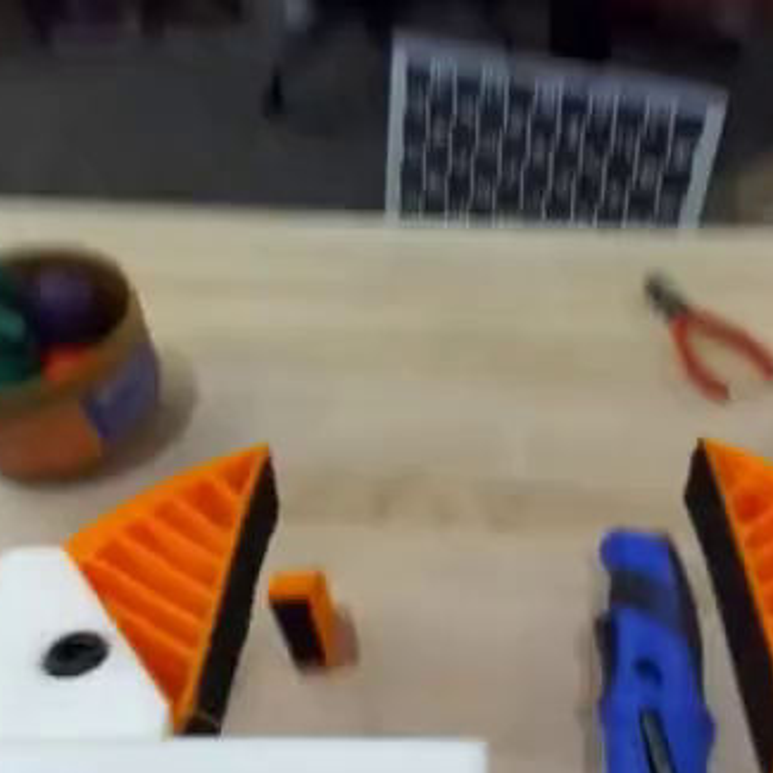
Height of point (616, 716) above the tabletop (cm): 3.6
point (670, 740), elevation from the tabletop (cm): 4.0
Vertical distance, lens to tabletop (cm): 43.9
